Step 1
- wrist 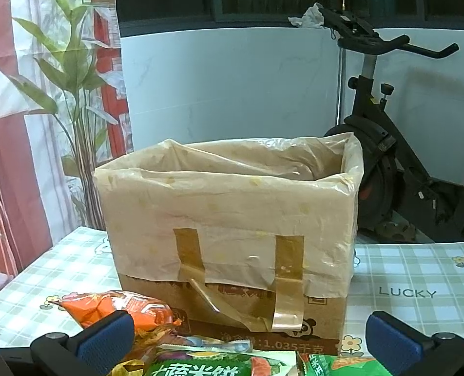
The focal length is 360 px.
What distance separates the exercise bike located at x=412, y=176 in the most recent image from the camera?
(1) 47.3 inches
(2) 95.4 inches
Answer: (1)
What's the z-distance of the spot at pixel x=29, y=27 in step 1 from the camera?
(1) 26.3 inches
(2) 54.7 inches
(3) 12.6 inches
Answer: (1)
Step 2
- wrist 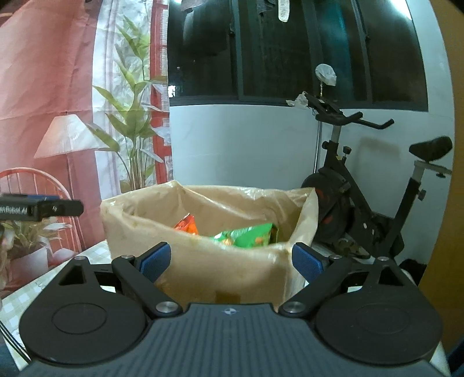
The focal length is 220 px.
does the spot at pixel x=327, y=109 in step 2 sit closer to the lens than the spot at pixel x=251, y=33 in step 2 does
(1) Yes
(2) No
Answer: (1)
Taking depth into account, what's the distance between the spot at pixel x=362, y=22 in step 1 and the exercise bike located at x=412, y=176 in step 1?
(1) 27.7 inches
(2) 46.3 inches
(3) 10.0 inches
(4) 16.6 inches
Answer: (1)
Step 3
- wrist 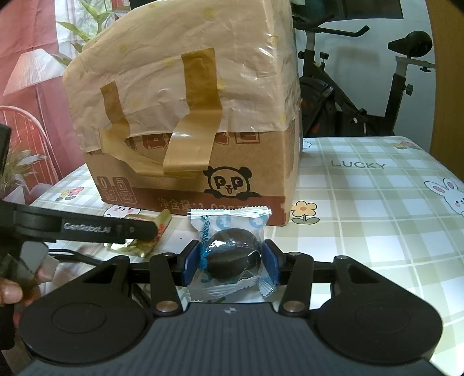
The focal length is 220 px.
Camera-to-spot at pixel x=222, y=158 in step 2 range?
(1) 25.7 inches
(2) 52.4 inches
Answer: (2)
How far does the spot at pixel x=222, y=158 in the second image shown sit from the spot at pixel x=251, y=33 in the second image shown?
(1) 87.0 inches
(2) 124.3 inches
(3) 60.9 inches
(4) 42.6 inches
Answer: (4)
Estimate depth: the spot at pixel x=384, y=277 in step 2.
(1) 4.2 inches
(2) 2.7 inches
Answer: (2)
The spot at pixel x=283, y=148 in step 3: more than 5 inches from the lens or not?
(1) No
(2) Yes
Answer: (2)
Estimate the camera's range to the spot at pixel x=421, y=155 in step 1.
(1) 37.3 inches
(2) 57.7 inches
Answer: (2)
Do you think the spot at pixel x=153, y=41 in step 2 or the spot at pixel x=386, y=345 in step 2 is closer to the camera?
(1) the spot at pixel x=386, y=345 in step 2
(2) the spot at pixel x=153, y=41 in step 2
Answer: (1)
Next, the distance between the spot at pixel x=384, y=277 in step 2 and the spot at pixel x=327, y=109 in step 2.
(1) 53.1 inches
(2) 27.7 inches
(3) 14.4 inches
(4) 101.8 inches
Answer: (1)
